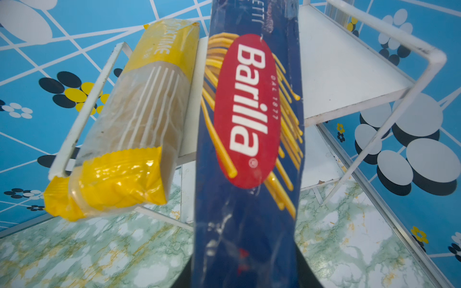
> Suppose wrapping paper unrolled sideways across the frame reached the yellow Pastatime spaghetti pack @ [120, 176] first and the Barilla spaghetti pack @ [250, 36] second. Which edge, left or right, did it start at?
left
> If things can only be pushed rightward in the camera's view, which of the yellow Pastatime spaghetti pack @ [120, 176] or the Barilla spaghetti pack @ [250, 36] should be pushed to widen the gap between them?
the Barilla spaghetti pack
